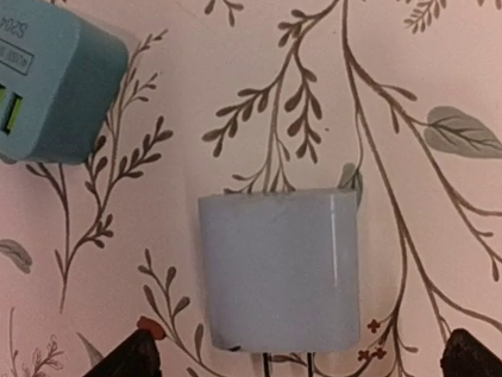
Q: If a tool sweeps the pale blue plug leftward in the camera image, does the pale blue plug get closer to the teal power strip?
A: yes
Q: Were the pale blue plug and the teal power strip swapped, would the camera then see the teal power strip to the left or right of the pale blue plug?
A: right
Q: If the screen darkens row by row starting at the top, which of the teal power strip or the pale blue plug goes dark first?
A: the teal power strip
